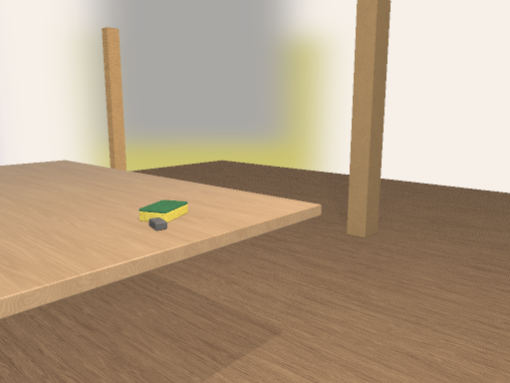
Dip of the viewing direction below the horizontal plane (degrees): 11
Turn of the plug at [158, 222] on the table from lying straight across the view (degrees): 58
